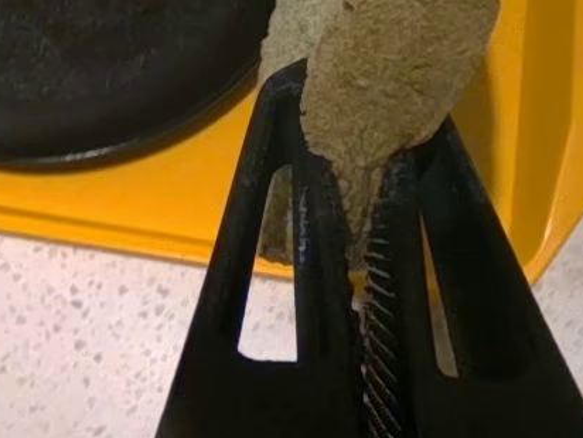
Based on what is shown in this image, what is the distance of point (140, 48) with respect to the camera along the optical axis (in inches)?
14.25

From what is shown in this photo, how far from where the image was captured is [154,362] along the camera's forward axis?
33.4 cm

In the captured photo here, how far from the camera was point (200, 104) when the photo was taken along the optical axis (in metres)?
0.35

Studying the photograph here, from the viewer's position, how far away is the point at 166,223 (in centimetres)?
35.0

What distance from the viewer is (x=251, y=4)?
36.7 centimetres

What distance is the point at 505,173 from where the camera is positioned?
359 mm

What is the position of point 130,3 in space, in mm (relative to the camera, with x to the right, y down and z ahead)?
(-67, -89, 369)

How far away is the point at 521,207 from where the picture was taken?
349 millimetres

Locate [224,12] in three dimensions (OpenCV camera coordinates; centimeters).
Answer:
(-2.8, -8.5, 36.6)

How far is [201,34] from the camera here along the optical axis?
14.31 inches

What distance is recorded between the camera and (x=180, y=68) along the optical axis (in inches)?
14.12
